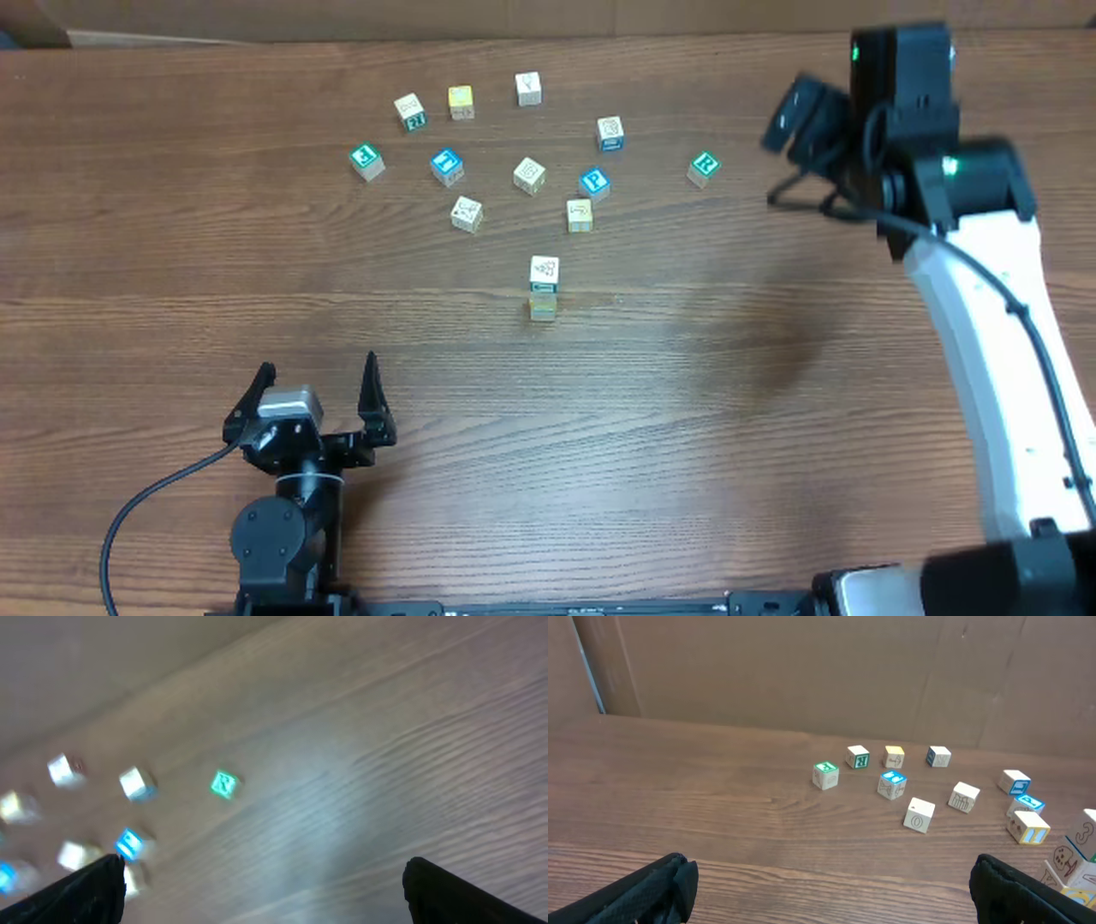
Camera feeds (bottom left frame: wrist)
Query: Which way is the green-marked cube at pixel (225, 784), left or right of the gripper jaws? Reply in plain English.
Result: left
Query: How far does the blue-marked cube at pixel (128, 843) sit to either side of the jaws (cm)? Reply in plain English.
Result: About 18.1 cm left, I think.
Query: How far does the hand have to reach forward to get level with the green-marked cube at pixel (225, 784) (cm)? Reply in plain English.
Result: 23.4 cm or so.
